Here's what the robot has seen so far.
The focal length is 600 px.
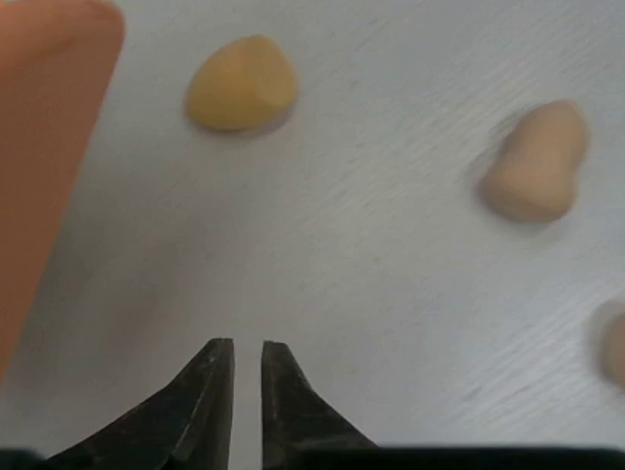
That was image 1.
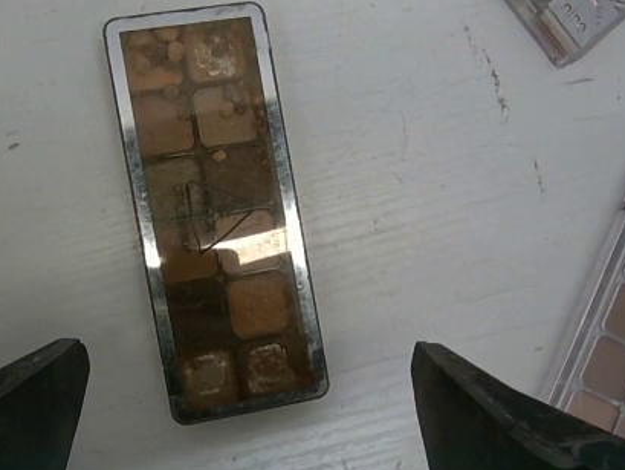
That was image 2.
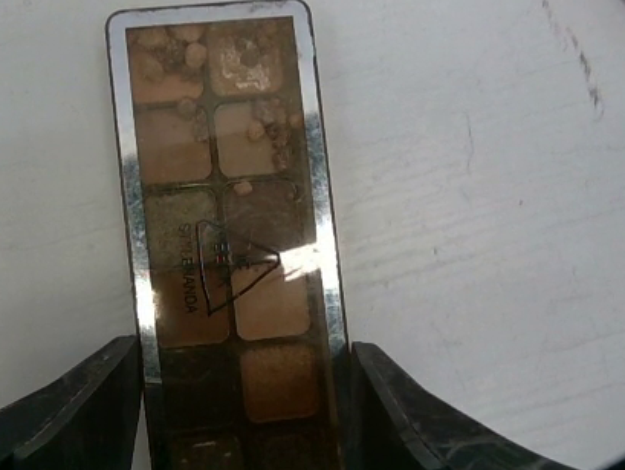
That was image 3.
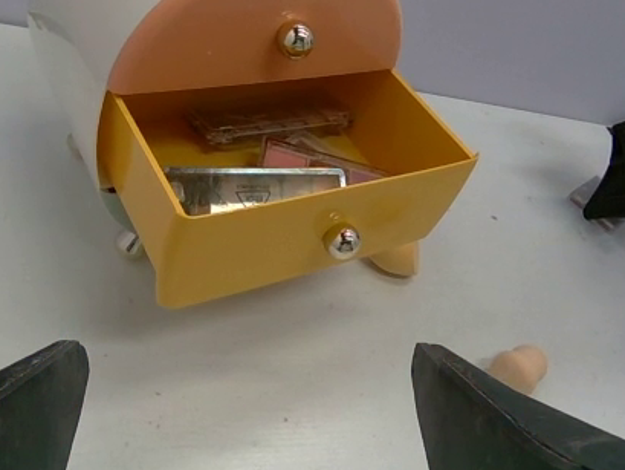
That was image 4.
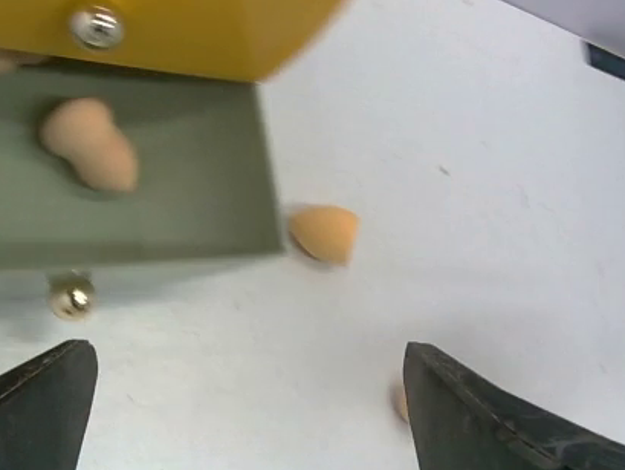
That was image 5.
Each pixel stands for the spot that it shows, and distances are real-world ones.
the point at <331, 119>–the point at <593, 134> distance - 389mm
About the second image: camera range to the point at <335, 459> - 201mm
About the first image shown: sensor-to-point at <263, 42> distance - 299mm
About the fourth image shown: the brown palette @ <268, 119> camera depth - 467mm
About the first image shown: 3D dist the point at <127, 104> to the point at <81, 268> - 94mm
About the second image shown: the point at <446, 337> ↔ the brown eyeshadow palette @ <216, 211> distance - 91mm
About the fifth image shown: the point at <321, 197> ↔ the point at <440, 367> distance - 352mm
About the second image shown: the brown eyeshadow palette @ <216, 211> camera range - 194mm
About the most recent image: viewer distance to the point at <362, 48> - 541mm
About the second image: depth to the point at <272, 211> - 197mm
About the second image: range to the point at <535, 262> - 221mm
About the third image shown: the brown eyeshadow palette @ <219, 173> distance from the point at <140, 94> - 28mm
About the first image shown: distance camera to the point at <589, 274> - 300mm
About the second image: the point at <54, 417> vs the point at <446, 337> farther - the point at <446, 337>
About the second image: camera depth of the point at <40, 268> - 187mm
